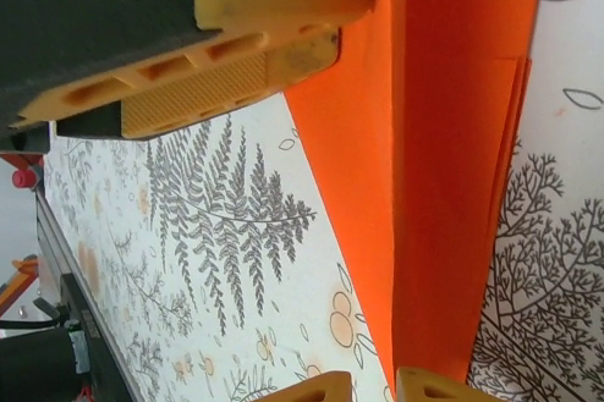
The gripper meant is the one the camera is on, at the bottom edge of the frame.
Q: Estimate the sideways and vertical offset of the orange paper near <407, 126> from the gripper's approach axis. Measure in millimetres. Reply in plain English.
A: The gripper should go 7 mm to the right and 44 mm up.
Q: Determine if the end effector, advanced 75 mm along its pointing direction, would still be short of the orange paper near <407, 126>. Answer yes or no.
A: No
